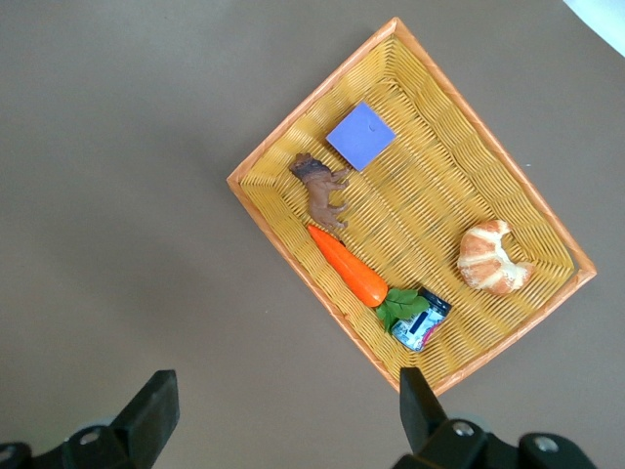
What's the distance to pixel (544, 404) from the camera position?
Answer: 0.534 metres.
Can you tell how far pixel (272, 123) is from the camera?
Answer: 0.526 metres.
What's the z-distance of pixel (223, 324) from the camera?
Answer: 0.562 metres.
